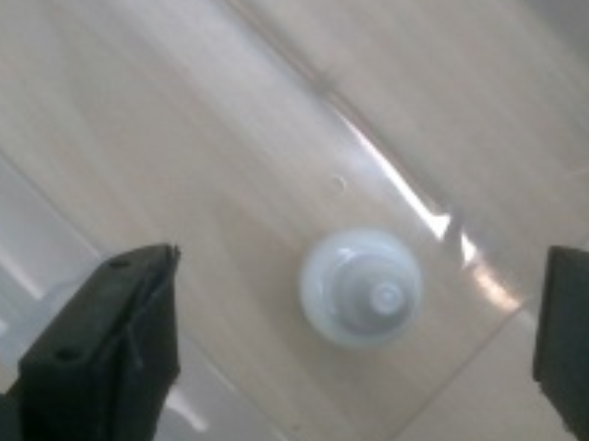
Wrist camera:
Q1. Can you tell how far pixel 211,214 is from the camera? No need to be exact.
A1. 0.21 m

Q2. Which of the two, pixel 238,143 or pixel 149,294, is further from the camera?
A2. pixel 238,143

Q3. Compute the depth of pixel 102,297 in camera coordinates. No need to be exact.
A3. 0.08 m

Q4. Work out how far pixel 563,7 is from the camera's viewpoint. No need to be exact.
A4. 0.22 m

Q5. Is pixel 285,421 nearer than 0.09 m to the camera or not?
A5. no

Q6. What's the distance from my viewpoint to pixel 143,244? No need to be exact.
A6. 0.21 m

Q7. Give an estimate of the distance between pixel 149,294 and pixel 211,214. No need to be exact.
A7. 0.12 m

